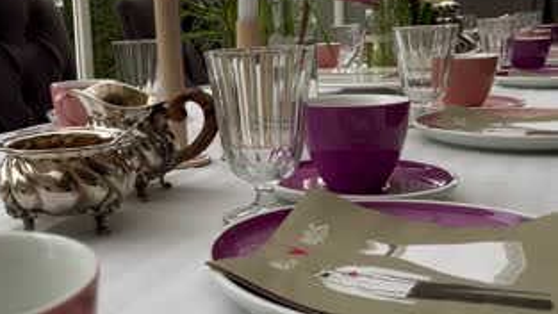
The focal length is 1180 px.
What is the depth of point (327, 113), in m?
1.01
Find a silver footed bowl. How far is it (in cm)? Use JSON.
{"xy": [65, 173], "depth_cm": 93.6}
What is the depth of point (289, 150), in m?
0.97
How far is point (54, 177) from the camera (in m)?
0.93
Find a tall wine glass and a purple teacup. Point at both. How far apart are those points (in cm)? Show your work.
Tall wine glass: at (261, 115), depth: about 96.9 cm
Purple teacup: at (357, 140), depth: about 100.1 cm
Gap in the image plane: about 8.8 cm
Depth gap = 100.1 - 96.9 = 3.2 cm
Straight-line distance = sqrt(gap in the image plane^2 + depth gap^2) = sqrt(8.8^2 + 3.2^2) = 9.4 cm
